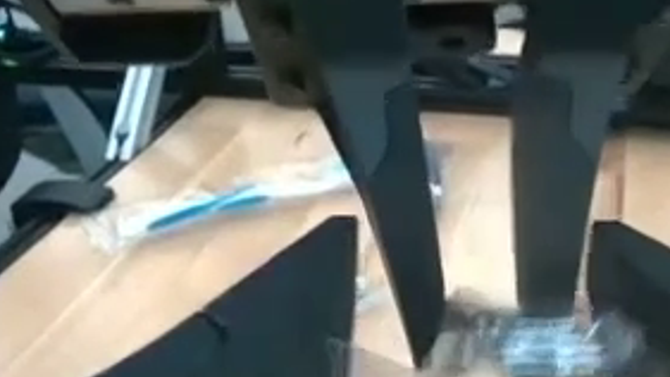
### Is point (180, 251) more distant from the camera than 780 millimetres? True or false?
False

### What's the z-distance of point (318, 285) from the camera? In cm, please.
It's 8.4 centimetres away.

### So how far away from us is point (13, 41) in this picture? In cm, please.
71.5 centimetres.

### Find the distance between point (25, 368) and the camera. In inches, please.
Approximately 15.3 inches.

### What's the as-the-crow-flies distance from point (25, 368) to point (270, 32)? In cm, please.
About 29.7 centimetres, straight-line.

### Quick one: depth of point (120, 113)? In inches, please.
That's 22.5 inches.

